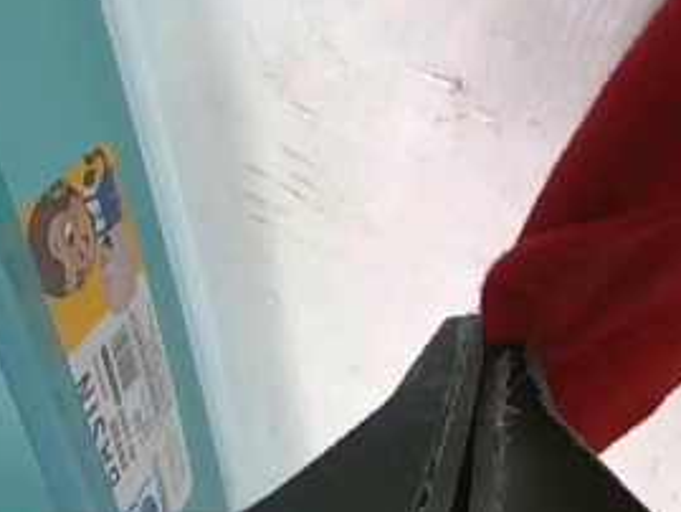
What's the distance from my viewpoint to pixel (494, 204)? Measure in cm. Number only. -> 25.7
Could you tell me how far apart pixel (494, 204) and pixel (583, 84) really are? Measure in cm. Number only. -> 4.3
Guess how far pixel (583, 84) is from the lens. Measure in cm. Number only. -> 22.8
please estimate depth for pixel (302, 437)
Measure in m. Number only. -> 0.344
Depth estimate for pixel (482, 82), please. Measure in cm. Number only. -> 23.9
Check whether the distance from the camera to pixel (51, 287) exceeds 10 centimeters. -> yes
